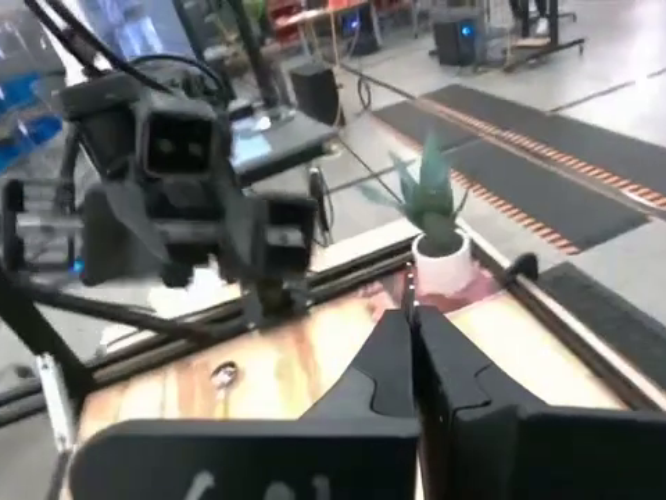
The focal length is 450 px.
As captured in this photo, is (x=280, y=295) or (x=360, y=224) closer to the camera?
(x=280, y=295)

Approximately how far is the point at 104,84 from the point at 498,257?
0.647 meters

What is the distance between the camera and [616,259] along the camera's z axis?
1.918 metres

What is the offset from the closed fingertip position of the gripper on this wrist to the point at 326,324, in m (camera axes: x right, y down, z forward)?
(-0.026, 0.108, 0.671)

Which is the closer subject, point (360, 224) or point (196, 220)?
point (196, 220)

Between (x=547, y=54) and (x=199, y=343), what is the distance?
4998mm

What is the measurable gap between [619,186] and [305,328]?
7.548 ft

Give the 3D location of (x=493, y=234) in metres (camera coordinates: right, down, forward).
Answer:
(0.840, -0.083, 2.319)

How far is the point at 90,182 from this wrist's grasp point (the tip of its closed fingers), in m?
0.238

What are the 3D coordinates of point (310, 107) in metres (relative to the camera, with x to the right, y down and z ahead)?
(-0.199, -1.268, 4.053)

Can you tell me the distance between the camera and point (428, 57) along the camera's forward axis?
5657 millimetres

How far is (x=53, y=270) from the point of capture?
0.885ft

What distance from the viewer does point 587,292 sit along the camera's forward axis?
1.029 metres

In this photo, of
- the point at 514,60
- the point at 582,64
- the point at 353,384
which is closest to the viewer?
the point at 353,384

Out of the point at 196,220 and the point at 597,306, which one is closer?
the point at 196,220

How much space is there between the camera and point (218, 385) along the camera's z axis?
72.4 centimetres

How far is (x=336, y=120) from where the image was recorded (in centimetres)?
424.9

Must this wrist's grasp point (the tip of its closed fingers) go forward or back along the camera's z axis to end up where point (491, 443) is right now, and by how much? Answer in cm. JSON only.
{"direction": "back", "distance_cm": 5.8}

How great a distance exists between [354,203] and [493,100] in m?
1.888

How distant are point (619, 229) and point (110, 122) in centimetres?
231.7

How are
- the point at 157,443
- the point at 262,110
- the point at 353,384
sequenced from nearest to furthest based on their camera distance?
the point at 157,443
the point at 353,384
the point at 262,110

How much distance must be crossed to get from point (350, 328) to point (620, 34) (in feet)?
17.527

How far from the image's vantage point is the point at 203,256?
302 mm

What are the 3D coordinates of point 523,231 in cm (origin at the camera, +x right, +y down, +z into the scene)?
(98.3, -9.6, 227.0)

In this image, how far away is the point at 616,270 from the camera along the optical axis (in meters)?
1.862

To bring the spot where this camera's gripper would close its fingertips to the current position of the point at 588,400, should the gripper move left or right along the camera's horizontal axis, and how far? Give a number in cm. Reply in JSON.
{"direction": "right", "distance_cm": 29.7}

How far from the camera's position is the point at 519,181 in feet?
8.855
